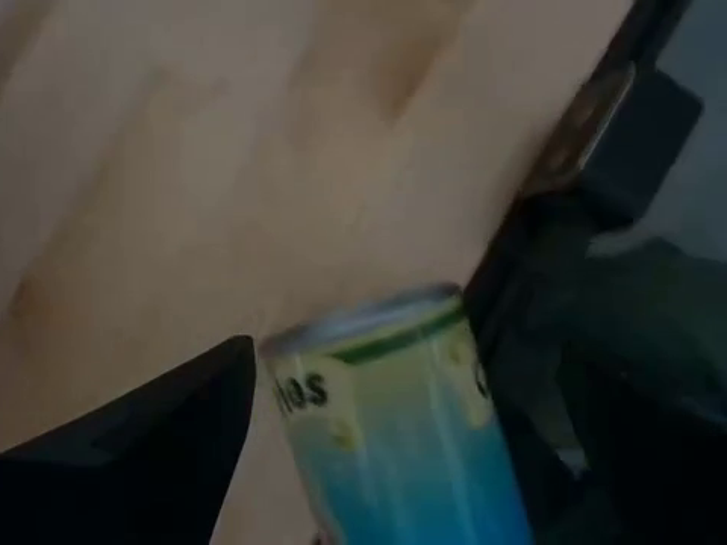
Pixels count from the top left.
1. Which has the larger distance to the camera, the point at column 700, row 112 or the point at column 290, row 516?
The point at column 290, row 516
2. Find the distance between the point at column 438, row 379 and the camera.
147 millimetres
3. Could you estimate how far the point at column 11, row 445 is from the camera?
198 millimetres
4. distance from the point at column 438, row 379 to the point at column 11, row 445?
178 millimetres
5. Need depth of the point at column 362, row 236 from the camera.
206 millimetres
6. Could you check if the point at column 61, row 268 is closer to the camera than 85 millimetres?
Nope
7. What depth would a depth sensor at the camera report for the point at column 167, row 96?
201 millimetres
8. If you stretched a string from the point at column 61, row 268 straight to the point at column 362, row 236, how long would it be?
123 millimetres
